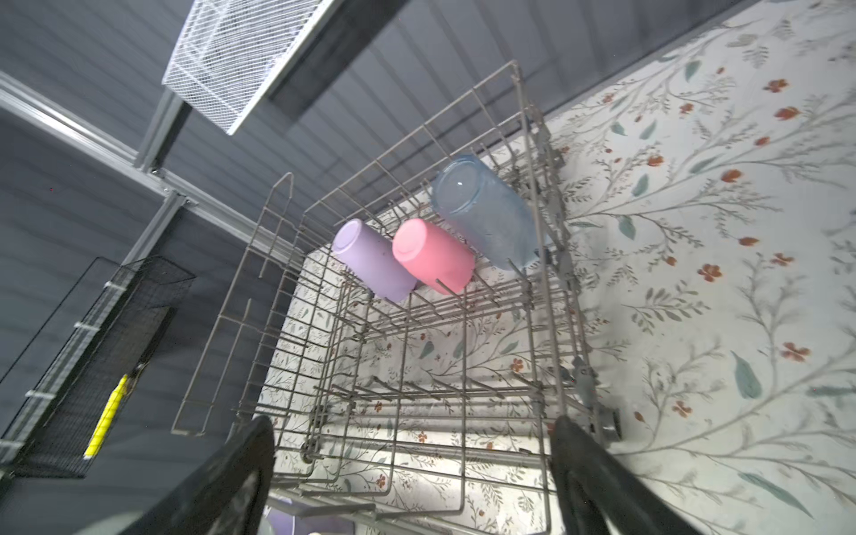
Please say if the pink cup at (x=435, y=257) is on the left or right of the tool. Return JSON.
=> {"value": "right"}
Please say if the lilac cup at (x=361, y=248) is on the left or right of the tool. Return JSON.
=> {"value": "left"}
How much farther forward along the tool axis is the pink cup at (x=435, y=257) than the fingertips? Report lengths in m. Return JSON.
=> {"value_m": 0.280}
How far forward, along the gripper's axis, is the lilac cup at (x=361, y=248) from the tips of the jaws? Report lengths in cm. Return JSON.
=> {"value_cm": 33.5}
